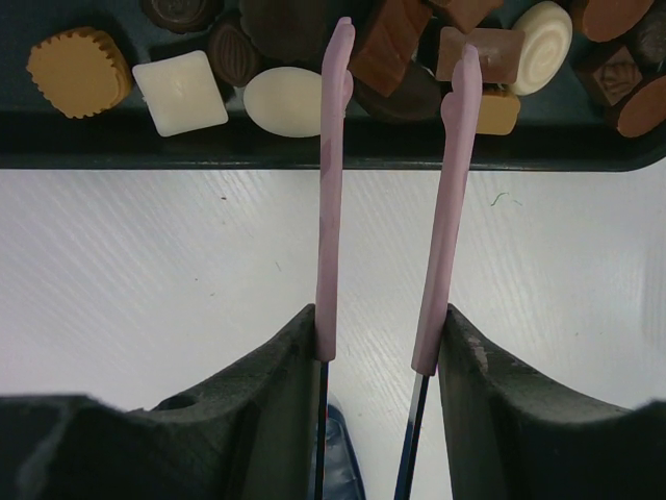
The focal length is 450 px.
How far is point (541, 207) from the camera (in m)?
0.251
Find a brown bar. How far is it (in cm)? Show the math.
Location: (386, 44)
Endpoints: (362, 30), (413, 53)
Size in the image = sqrt((413 - 362)^2 + (53 - 30)^2) = 56 px
Actual size ≈ 2.0 cm
Distance = focal length * actual size / size in the image = 450 * 2.0 / 56 = 16.1 cm
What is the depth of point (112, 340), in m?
0.243
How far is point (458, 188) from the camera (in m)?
0.118
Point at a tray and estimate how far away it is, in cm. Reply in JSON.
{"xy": [3, 130], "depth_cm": 16.8}
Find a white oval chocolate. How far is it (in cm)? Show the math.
Location: (282, 94)
Endpoints: (282, 67), (282, 135)
Size in the image = 135 - 67 = 68 px
Actual size ≈ 2.6 cm
Distance = focal length * actual size / size in the image = 450 * 2.6 / 68 = 17.2 cm
